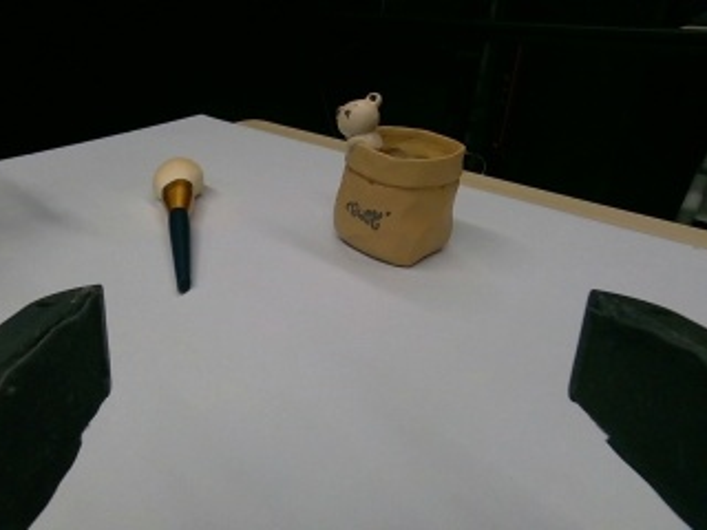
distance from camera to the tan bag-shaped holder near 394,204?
31.1 centimeters or so.
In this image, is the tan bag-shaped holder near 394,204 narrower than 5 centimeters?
no
